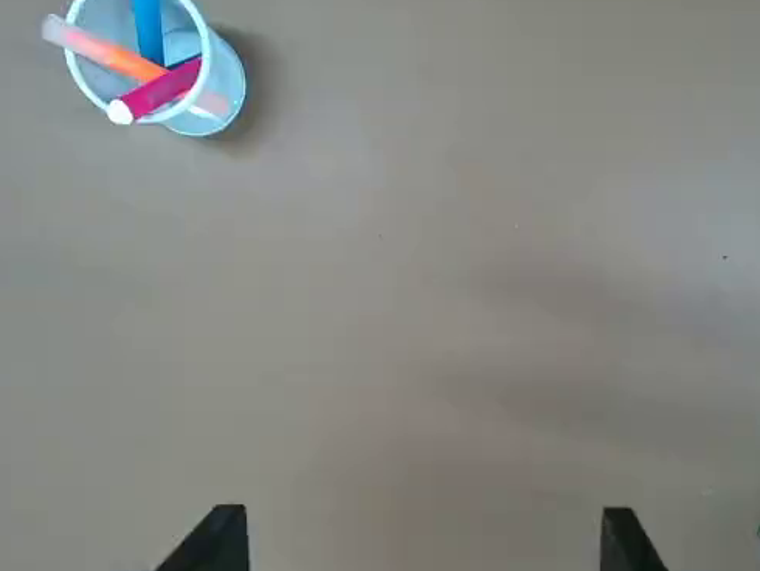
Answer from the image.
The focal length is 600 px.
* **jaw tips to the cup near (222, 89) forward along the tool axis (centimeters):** 29
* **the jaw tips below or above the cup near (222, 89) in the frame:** below
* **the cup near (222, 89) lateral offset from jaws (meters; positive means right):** -0.17
